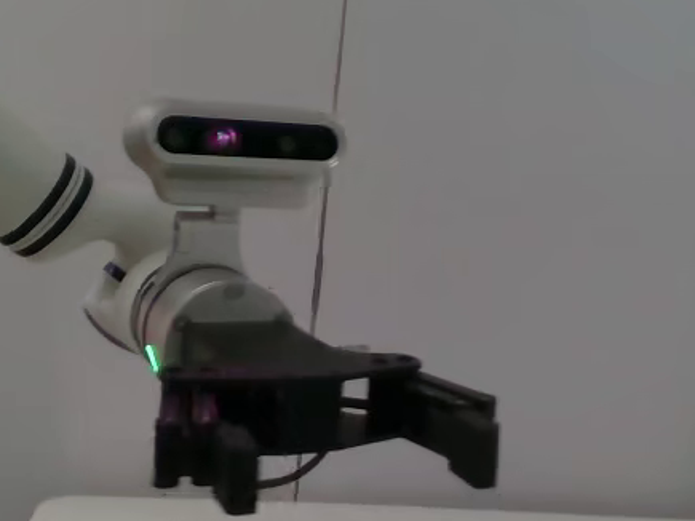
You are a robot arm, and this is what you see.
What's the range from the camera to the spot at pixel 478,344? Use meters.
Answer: 0.69 m
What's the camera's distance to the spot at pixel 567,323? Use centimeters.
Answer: 70 cm
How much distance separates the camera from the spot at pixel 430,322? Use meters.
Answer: 0.69 m
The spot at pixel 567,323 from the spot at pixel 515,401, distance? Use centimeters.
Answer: 7 cm
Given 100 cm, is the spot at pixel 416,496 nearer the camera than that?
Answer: Yes
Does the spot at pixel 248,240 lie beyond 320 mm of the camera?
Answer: Yes
